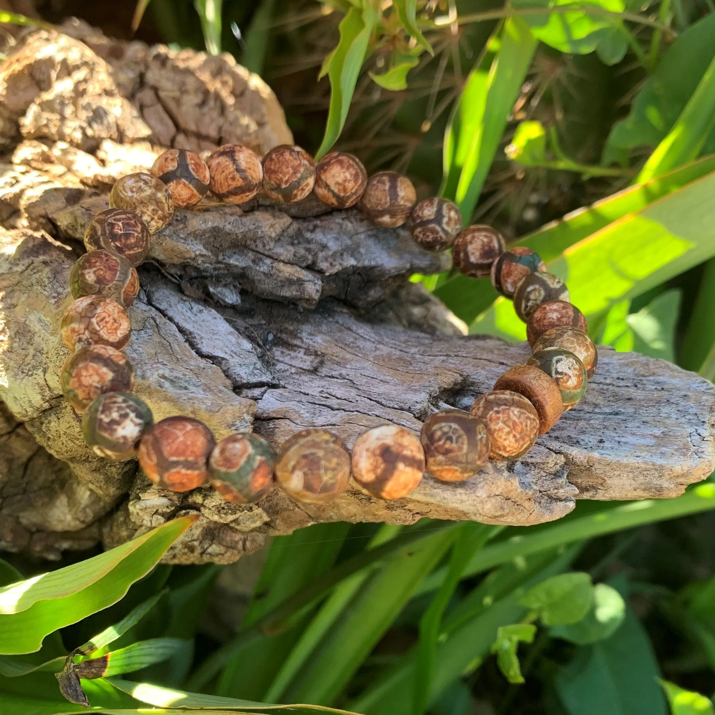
The length of the beaded bracelet @ [310, 449] is about six centimetres.
